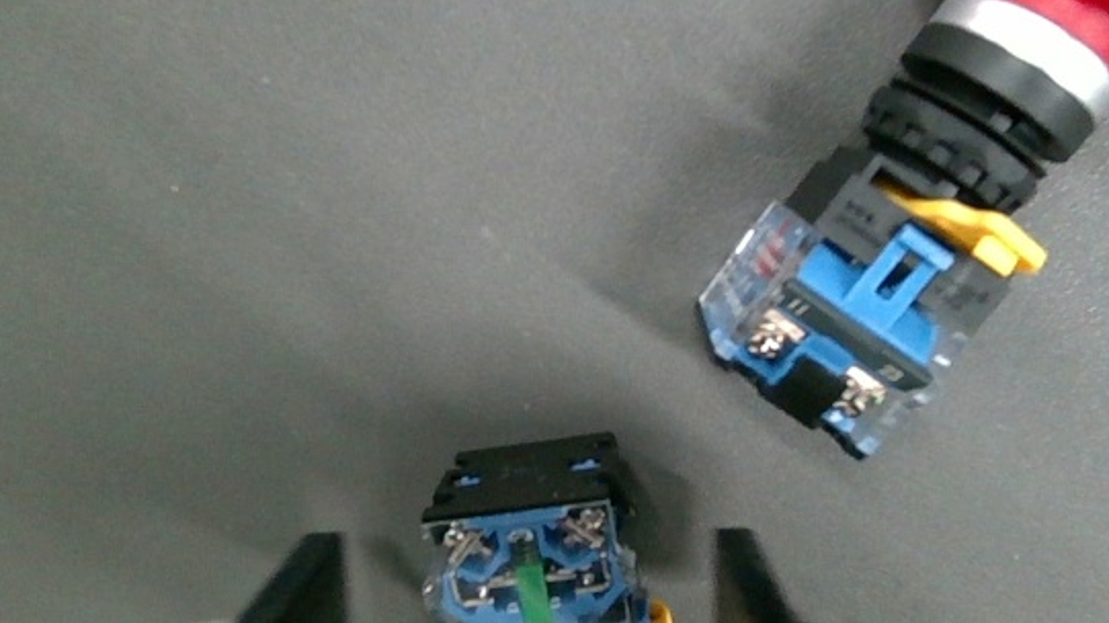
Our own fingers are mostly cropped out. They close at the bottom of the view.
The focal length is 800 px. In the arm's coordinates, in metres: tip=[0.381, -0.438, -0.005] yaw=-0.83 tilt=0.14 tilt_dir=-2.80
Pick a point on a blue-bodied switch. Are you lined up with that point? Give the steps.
Blue-bodied switch: pixel (531, 574)
Spot straight below the gripper: (532, 596)
Gap right in the picture ≈ 0.004 m
Gap up in the picture ≈ 0.021 m
Picture right, in the arm's axes = (cos(yaw), sin(yaw)) = (cos(-0.83), sin(-0.83)) = (0.675, -0.738)
Picture up, in the arm's axes = (-sin(yaw), cos(yaw)) = (0.738, 0.675)
Move = gap right × picture right + gap up × picture up = 0.004 × (0.675, -0.738) + 0.021 × (0.738, 0.675) = (0.018, 0.011) m
Target = tip + move = (0.381, -0.438) + (0.018, 0.011) = (0.399, -0.427) m
Length of the move = √(0.018² + 0.011²) = 0.021 m
Lined up (within 0.02 m)? 0.021 ≥ 0.02, so no
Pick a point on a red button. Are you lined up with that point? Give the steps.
Red button: pixel (943, 183)
Spot straight below the gripper: (532, 596)
Gap right in the picture ≈ 0.067 m
Gap up in the picture ≈ 0.087 m
Picture right, in the arm's axes = (cos(yaw), sin(yaw)) = (cos(-0.83), sin(-0.83)) = (0.675, -0.738)
Picture up, in the arm's axes = (-sin(yaw), cos(yaw)) = (0.738, 0.675)
Move = gap right × picture right + gap up × picture up = 0.067 × (0.675, -0.738) + 0.087 × (0.738, 0.675) = (0.109, 0.009) m
Target = tip + move = (0.381, -0.438) + (0.109, 0.009) = (0.490, -0.429) m
Length of the move = √(0.109² + 0.009²) = 0.109 m
Lined up (within 0.02 m)? 0.109 ≥ 0.02, so no
